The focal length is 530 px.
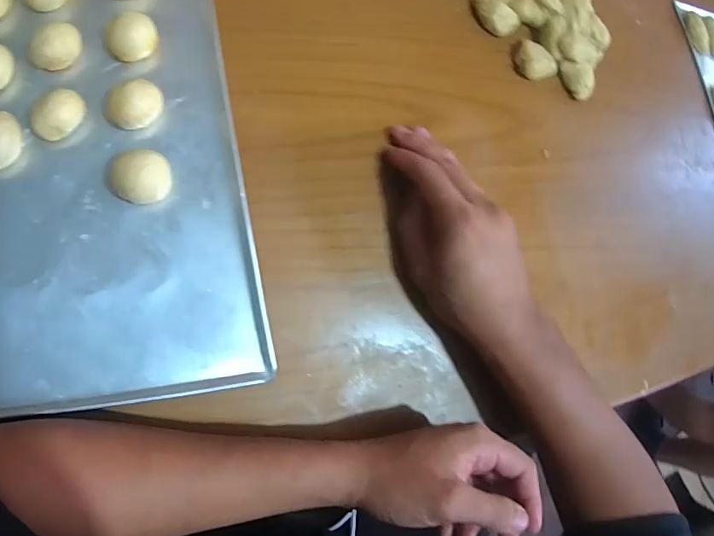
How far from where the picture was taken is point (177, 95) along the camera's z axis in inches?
13.16

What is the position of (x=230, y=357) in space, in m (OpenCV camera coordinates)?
(-0.078, 0.057, 0.322)

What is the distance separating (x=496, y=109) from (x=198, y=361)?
322mm

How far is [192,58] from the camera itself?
337 millimetres

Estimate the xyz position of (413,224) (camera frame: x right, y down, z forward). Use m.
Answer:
(0.041, -0.031, 0.379)

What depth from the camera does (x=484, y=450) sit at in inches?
12.35

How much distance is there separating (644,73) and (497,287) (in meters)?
0.381

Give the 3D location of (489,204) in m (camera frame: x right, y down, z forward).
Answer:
(0.094, -0.043, 0.361)

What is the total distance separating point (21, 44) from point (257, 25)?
187 millimetres

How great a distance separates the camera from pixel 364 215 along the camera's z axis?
387mm

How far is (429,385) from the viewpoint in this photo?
1.291 ft

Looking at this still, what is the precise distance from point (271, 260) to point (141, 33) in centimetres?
18.5

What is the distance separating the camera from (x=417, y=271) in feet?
1.239

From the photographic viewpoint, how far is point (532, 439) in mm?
391

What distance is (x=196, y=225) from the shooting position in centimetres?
32.7

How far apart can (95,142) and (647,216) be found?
1.684ft

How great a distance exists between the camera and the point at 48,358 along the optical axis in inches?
11.41
